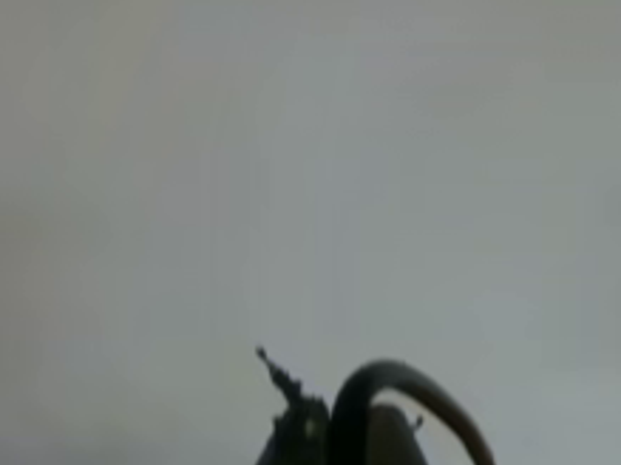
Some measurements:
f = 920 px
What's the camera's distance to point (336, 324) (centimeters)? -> Approx. 30.1 centimeters
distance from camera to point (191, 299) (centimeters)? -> Approx. 29.0 centimeters
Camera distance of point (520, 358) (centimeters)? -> Approx. 31.6 centimeters
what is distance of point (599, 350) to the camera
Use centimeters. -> Approx. 31.4 centimeters
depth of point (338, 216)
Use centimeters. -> Approx. 26.3 centimeters
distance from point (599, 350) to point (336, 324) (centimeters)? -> Approx. 9.1 centimeters
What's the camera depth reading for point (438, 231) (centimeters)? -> Approx. 26.8 centimeters
